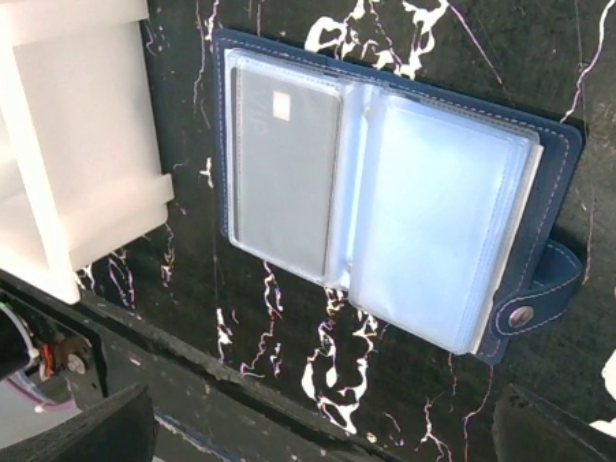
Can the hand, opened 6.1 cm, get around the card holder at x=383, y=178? No.
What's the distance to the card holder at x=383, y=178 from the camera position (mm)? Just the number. 230
